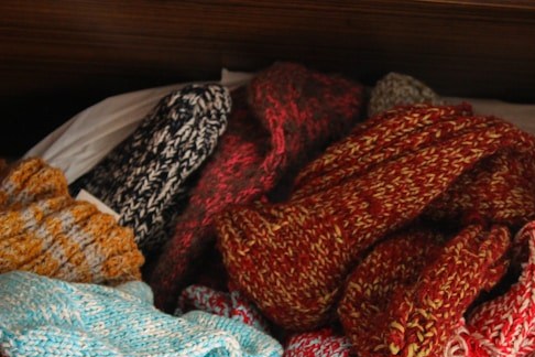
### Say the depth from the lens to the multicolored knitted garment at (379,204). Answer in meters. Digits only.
0.773

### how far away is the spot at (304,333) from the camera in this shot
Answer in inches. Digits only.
31.1

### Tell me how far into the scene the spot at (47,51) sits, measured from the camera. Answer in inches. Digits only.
33.3

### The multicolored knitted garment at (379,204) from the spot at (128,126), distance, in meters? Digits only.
0.236

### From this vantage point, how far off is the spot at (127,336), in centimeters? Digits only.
71.9

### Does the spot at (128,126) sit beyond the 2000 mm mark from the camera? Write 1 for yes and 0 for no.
0

